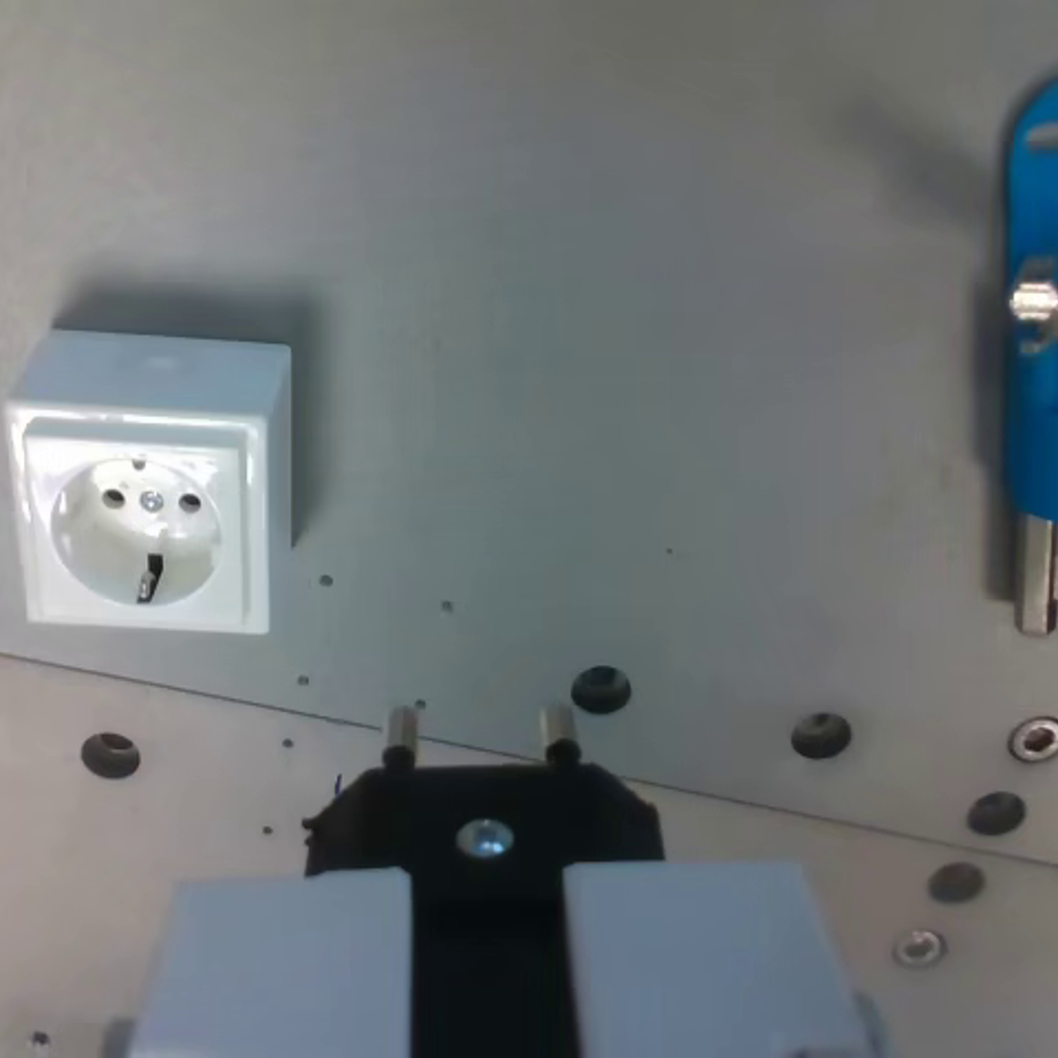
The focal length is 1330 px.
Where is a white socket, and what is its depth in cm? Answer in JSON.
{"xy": [148, 441], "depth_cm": 31.1}
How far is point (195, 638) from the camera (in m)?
0.392
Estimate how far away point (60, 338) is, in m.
0.342
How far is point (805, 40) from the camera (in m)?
0.316
